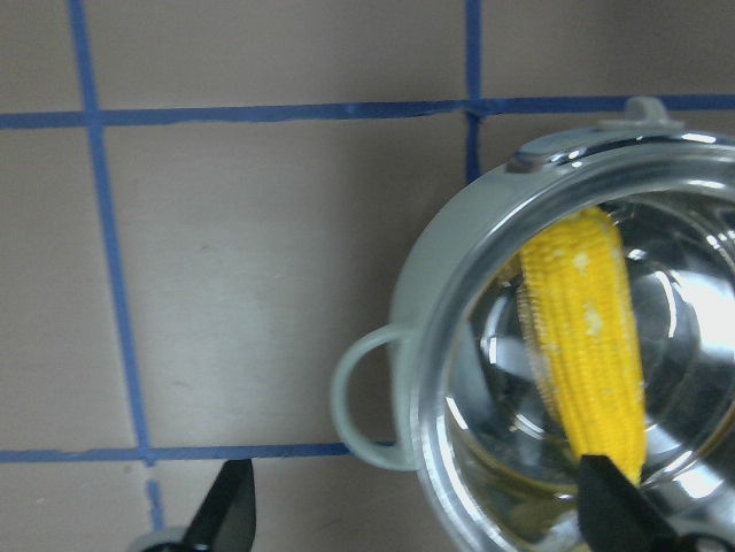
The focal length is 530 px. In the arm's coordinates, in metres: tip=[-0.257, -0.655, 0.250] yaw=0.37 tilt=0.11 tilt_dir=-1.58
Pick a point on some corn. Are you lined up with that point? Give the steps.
Corn: pixel (575, 296)
Going straight down, the gripper lands at: (404, 354)
Offset right in the picture ~ 0.095 m
Offset up in the picture ~ 0.018 m
Picture right, in the arm's axes = (cos(yaw), sin(yaw)) = (cos(0.37), sin(0.37)) = (0.932, 0.362)
Picture up, in the arm's axes = (-sin(yaw), cos(yaw)) = (-0.362, 0.932)
Move = offset right * picture right + offset up * picture up = 0.095 * (0.932, 0.362) + 0.018 * (-0.362, 0.932) = (0.082, 0.051) m
Goal = tip + move = (-0.257, -0.655) + (0.082, 0.051) = (-0.175, -0.604) m
Length of the move = sqrt(0.082**2 + 0.051**2) = 0.097 m
Lined up (within 0.02 m)? 0.097 >= 0.02, so no
